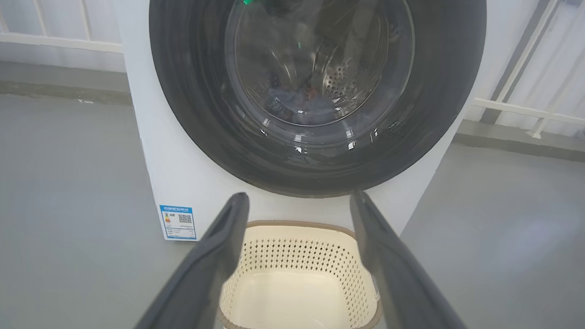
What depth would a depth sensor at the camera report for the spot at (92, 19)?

about 102cm

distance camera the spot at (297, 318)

about 52cm

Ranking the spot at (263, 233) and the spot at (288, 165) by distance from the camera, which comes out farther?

the spot at (263, 233)

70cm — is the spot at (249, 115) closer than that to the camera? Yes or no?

yes

